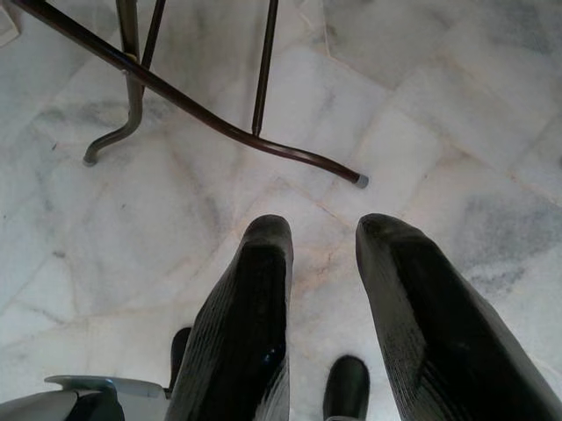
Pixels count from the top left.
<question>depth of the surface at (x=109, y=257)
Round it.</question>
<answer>about 78 cm</answer>
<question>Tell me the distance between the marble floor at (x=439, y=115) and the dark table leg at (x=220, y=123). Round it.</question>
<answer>about 46 cm</answer>
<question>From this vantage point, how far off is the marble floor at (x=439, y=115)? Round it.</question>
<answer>about 74 cm</answer>
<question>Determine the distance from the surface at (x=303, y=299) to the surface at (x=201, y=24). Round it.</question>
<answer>about 73 cm</answer>
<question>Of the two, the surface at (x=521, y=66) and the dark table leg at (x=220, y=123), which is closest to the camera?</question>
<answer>the dark table leg at (x=220, y=123)</answer>
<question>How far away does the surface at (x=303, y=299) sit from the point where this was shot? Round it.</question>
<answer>about 68 cm</answer>
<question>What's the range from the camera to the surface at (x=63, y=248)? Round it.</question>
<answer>about 80 cm</answer>
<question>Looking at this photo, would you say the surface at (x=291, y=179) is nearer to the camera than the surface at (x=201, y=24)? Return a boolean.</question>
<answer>true</answer>
